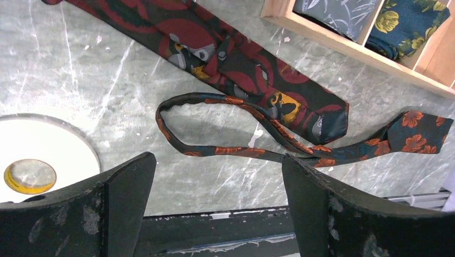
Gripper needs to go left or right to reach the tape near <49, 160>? left
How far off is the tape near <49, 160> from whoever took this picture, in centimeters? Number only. 22.8
